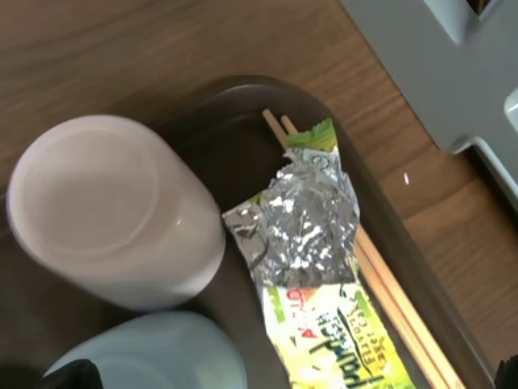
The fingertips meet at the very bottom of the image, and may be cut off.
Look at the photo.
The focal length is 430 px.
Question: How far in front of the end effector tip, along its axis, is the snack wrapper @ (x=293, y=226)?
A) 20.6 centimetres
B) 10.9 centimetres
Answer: B) 10.9 centimetres

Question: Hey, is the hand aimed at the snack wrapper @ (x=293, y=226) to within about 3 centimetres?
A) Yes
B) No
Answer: A) Yes

